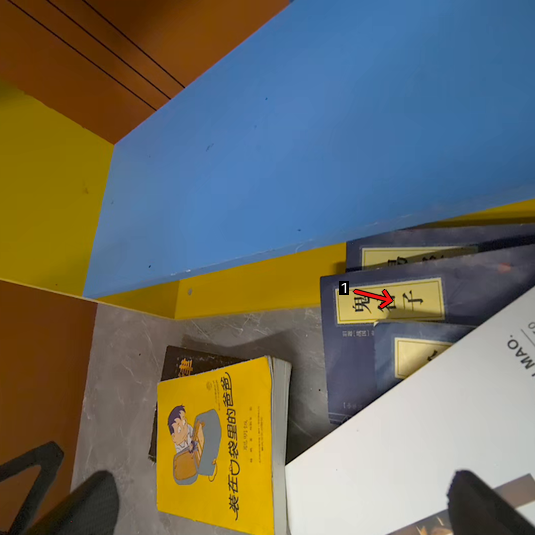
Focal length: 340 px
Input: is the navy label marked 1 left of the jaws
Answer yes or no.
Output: no
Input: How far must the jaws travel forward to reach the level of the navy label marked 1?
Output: roughly 187 mm
